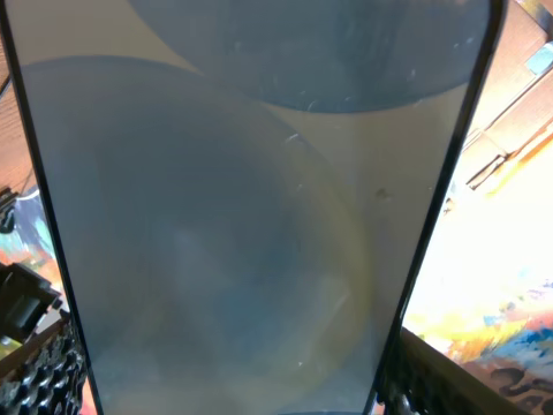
range the spot at pixel (x=213, y=165) to the spot at pixel (x=389, y=239) (cm): 4
depth at the spot at pixel (x=436, y=113) (cm): 7
the spot at pixel (x=425, y=187) observed depth (cm): 7
camera range to the spot at pixel (x=59, y=123) (cm): 6
the spot at pixel (x=213, y=165) z-depth (cm): 7
